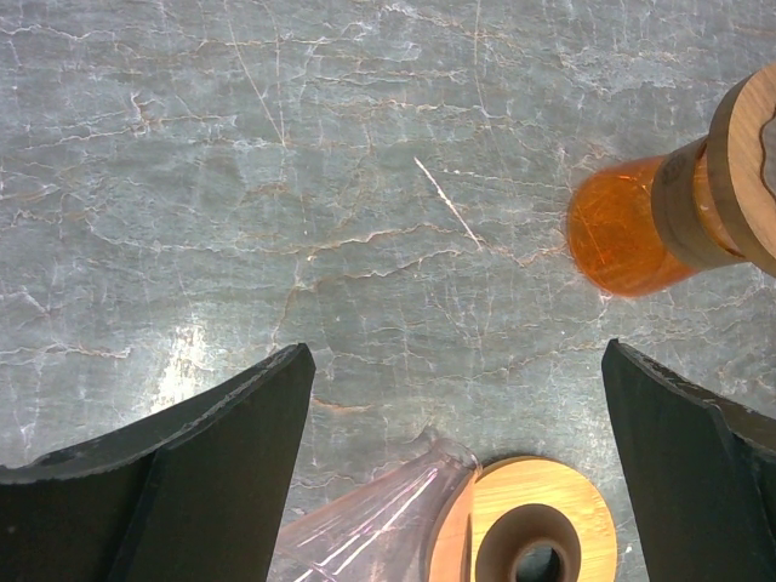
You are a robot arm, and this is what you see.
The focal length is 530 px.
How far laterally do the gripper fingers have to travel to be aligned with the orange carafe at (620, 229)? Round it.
9 centimetres to the right
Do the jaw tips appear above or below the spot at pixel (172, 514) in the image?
above
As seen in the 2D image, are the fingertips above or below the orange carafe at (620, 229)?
below
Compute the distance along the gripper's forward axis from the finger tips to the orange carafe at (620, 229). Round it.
14 centimetres
